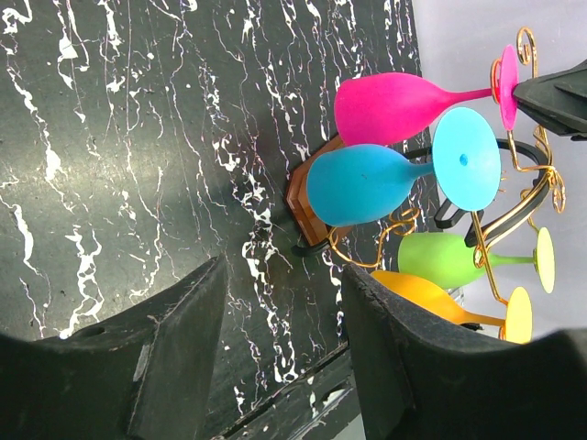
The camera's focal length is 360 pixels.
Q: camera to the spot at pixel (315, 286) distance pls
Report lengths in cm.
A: 54 cm
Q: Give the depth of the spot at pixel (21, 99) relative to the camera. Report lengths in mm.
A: 308 mm
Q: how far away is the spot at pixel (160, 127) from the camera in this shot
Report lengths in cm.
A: 39 cm
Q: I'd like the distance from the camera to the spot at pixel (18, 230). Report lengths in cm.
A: 31 cm
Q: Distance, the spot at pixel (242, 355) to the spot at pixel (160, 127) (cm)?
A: 29 cm
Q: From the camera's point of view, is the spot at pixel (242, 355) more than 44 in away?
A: no
